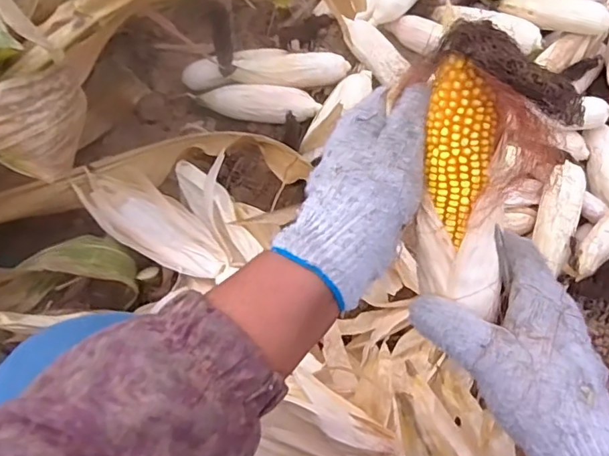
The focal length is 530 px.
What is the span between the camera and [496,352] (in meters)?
0.297

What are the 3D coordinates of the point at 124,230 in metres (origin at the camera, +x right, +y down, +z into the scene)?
(-0.231, 0.000, 0.757)

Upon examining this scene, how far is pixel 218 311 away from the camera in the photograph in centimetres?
29.3

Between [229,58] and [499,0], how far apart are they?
48.8 centimetres

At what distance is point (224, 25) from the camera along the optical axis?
897 mm

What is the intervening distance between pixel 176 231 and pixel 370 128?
495 mm

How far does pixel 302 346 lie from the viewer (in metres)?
0.314

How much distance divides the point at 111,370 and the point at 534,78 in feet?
0.822

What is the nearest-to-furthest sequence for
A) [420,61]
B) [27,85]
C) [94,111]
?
1. [420,61]
2. [27,85]
3. [94,111]

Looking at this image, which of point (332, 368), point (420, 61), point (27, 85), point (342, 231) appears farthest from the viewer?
point (332, 368)

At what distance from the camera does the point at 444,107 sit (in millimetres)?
299

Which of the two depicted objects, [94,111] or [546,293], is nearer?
[546,293]

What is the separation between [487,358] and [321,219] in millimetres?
126

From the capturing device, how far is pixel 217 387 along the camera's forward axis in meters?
0.284

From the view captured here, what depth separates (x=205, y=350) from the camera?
286mm

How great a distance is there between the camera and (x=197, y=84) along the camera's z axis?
0.950 meters

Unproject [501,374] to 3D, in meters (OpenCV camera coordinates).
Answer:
(0.114, 0.083, 0.293)

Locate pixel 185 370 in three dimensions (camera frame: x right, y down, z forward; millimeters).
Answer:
(-55, 69, 279)

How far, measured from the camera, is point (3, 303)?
2.281ft

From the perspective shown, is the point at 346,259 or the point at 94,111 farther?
the point at 94,111

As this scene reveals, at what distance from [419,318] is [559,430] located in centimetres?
9.9

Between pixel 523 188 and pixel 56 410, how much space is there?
718 millimetres

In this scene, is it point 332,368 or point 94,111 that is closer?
point 332,368
